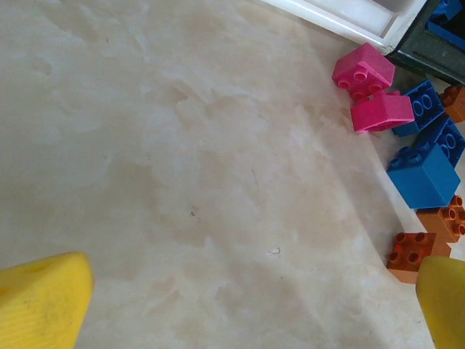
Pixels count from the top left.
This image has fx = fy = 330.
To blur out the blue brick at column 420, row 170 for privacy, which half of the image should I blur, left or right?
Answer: right
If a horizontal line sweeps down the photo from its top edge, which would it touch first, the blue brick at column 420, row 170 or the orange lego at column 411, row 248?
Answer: the blue brick
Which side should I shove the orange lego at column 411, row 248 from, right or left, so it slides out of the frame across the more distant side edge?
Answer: right
